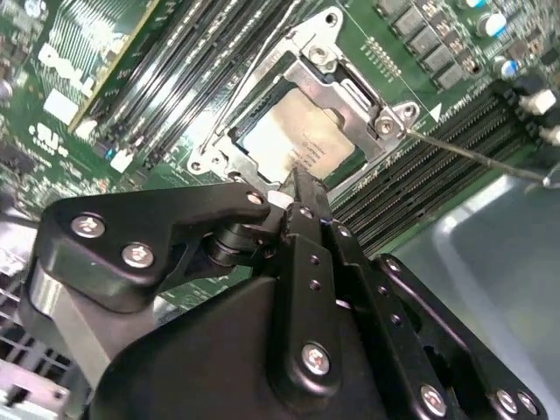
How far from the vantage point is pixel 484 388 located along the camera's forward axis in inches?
3.17

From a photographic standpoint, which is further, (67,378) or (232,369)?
(67,378)

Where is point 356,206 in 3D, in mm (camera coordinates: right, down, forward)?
(44, -1, 194)

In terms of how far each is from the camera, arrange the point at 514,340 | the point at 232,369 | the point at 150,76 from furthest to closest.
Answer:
the point at 150,76 → the point at 514,340 → the point at 232,369

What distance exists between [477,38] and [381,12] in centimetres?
4.5

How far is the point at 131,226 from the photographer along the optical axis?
7.6 cm

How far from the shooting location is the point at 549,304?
136 millimetres

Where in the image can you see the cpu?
(302, 140)

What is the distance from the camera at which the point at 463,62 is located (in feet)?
0.51

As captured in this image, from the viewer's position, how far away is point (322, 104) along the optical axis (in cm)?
15.9

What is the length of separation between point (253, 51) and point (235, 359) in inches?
5.21

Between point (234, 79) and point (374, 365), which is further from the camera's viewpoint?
point (234, 79)

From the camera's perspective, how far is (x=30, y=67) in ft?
0.52

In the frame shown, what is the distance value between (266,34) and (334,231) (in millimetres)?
91

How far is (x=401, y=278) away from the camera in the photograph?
0.369 feet

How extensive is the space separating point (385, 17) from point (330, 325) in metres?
0.13

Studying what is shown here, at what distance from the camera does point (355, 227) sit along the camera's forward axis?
0.660 ft

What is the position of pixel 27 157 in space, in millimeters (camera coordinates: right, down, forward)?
(-134, -27, 183)
